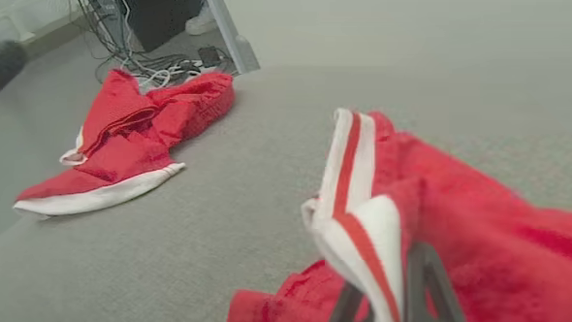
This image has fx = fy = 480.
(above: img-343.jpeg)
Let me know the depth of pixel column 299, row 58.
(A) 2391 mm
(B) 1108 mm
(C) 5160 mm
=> B
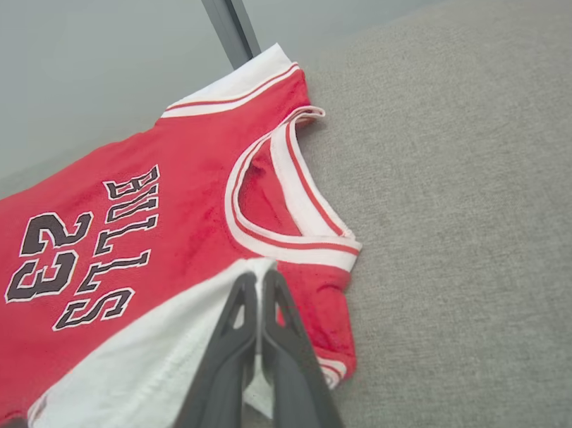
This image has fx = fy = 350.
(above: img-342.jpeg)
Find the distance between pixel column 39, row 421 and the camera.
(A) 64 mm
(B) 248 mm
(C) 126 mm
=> C
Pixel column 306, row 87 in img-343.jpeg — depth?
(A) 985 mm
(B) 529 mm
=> B
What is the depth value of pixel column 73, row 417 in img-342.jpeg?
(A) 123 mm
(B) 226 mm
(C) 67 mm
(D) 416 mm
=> A
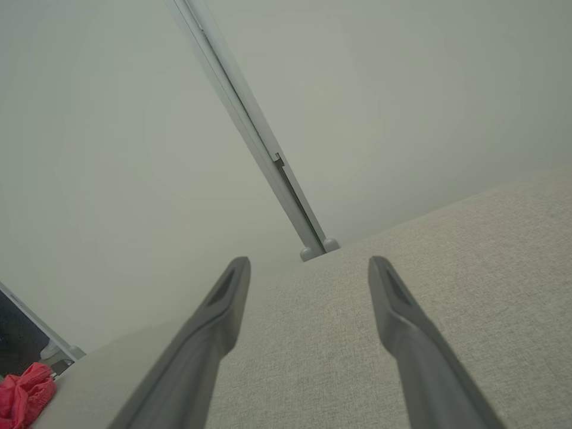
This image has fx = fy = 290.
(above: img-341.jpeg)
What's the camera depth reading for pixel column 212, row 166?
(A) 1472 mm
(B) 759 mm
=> B
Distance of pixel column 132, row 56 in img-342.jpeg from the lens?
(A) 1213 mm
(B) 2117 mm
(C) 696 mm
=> C
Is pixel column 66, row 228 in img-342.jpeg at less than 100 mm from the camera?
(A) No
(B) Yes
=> A
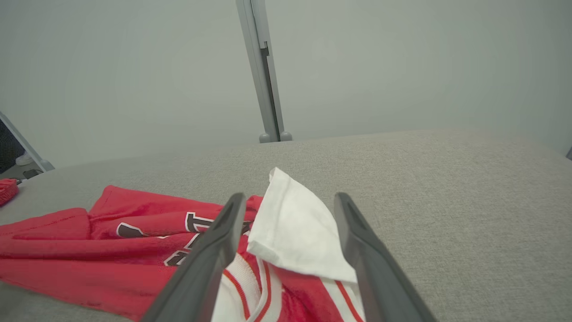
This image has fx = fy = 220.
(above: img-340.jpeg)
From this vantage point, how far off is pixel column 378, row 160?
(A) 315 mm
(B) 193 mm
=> A
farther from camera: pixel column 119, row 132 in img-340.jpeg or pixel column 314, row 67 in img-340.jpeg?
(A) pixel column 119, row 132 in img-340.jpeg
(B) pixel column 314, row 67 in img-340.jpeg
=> A
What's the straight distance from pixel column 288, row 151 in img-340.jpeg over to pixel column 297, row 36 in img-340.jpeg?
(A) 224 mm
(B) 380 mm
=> B
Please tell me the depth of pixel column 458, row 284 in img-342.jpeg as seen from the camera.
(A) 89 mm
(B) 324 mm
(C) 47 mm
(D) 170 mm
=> D
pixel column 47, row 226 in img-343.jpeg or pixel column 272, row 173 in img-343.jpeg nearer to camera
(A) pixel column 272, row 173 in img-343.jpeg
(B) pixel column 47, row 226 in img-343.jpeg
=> A
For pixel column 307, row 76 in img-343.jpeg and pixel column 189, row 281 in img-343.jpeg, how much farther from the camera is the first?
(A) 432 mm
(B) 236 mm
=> B
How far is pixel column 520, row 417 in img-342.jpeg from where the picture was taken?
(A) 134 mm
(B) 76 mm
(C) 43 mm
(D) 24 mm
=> A
